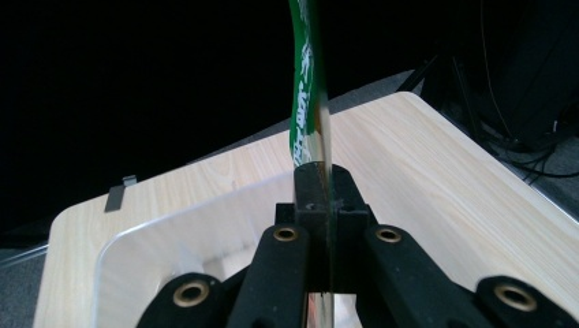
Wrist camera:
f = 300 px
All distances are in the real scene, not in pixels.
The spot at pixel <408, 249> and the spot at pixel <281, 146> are 40.6 centimetres apart.
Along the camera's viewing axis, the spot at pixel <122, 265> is 28.6 centimetres out.
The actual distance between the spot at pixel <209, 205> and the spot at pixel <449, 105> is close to 144.4 centimetres.
